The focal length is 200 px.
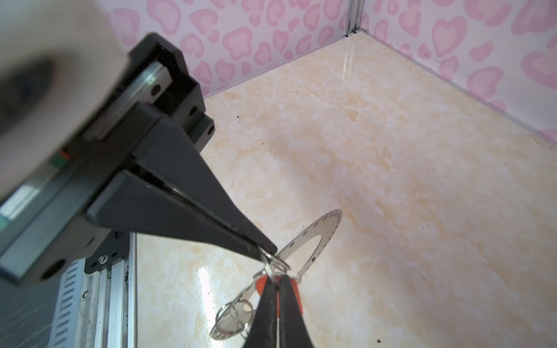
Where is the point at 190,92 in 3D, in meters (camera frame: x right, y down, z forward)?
(-0.047, -0.041, 0.105)

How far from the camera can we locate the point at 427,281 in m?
0.256

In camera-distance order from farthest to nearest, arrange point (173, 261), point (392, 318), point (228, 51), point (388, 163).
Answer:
point (228, 51) → point (388, 163) → point (173, 261) → point (392, 318)

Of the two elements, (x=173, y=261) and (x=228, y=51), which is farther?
(x=228, y=51)

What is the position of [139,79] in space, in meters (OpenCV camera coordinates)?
(-0.060, -0.039, 0.085)

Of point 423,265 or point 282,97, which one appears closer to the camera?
point 423,265

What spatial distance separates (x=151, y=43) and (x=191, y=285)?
1.026 feet

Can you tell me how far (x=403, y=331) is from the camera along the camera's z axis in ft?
0.770

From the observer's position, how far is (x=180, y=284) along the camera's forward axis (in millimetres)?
304

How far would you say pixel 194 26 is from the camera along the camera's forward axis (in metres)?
0.498

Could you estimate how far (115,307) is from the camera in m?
0.302

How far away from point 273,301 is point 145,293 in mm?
334

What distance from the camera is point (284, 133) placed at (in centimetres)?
42.9

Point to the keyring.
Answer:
[328,227]

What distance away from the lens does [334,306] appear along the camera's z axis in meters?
0.258

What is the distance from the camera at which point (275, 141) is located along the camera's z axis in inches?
16.64

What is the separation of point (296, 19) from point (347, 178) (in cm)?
49.9

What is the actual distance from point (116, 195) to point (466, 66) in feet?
2.025
